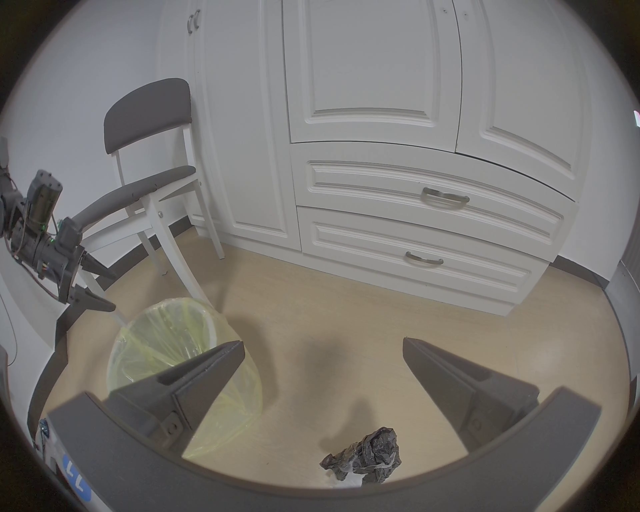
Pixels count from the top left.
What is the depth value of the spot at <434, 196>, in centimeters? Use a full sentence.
From the viewpoint of this photo, the spot at <434, 196> is 34.0 cm away.

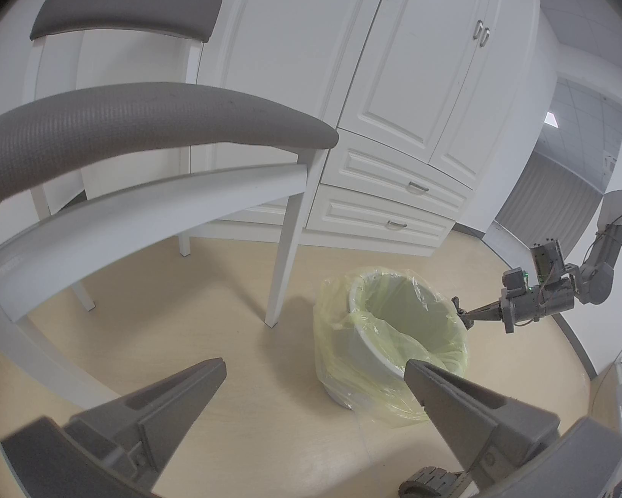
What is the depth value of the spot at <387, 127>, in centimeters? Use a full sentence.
From the viewpoint of this photo, the spot at <387, 127> is 56.3 cm away.

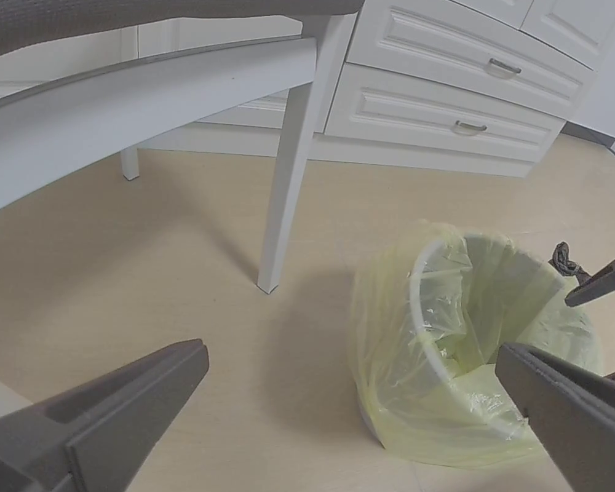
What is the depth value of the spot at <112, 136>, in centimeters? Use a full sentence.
From the viewpoint of this photo, the spot at <112, 136> is 13.6 cm away.

